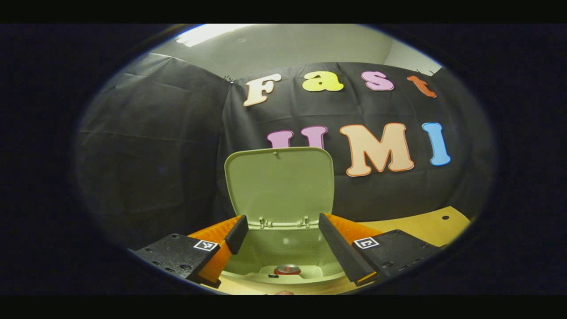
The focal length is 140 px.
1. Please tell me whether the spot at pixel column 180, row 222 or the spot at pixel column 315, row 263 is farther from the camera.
The spot at pixel column 180, row 222
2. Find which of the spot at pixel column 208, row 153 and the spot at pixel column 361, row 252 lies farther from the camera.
The spot at pixel column 208, row 153
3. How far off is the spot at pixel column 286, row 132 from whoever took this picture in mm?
697 millimetres
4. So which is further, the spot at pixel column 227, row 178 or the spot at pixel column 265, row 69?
The spot at pixel column 265, row 69
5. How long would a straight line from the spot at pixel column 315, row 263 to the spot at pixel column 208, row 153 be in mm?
788 millimetres
